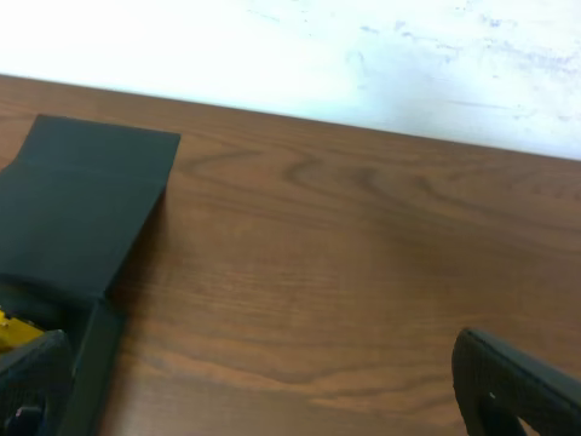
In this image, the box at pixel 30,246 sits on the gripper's left.
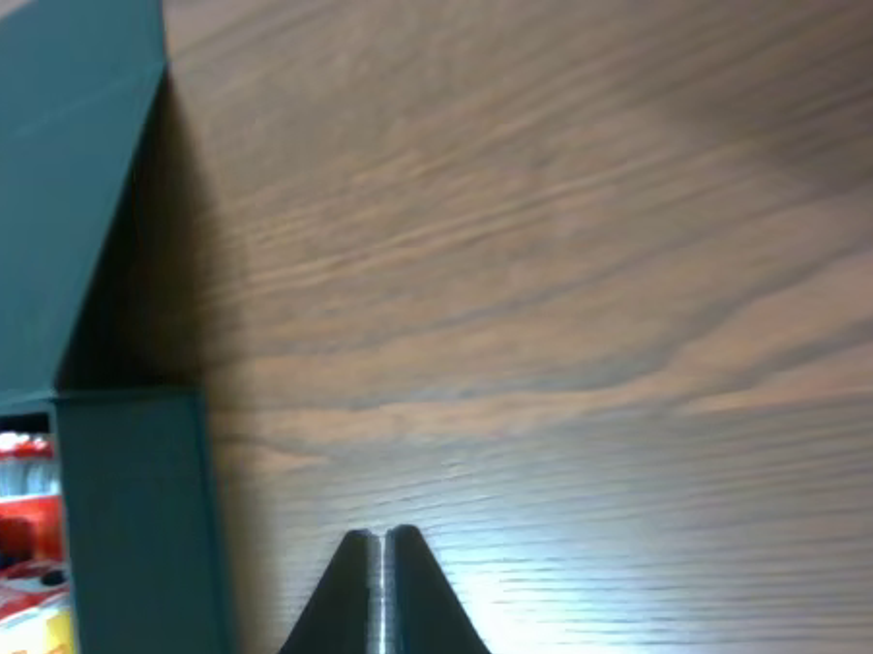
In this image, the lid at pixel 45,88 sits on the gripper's left.
